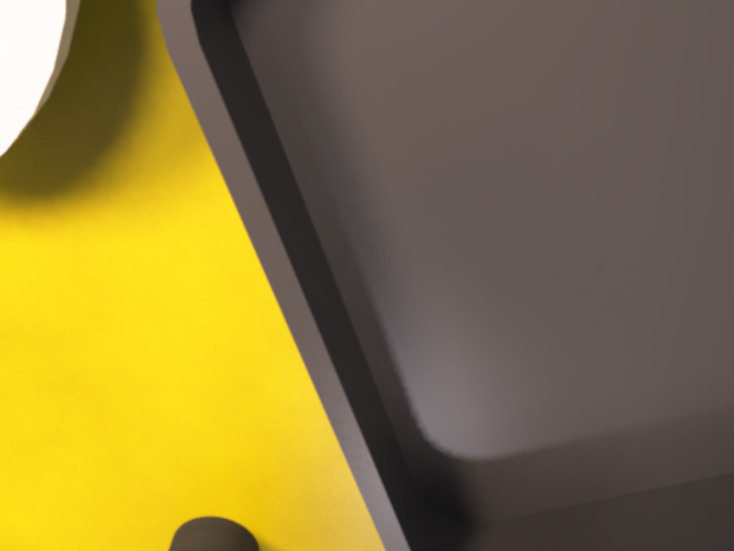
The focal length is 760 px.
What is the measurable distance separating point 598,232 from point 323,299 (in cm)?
6.8

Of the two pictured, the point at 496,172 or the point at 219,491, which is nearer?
the point at 496,172

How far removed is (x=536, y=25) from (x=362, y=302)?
3.09 inches

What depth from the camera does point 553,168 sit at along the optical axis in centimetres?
17.7

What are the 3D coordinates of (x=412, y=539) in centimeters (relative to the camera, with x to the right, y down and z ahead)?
(1.2, 7.0, 20.2)

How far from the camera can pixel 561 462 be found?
21.8 centimetres

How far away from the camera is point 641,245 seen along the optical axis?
0.606 feet

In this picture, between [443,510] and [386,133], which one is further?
[443,510]

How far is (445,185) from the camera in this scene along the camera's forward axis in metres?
0.180

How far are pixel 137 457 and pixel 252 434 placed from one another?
0.120 feet

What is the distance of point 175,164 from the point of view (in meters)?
0.184

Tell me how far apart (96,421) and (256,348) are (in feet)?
0.181

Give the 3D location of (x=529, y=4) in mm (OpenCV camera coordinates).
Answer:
(34, -57, 160)

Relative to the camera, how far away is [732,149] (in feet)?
0.566

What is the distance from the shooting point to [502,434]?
8.42 inches

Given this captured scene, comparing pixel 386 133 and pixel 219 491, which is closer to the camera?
pixel 386 133

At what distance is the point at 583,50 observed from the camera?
0.164 m
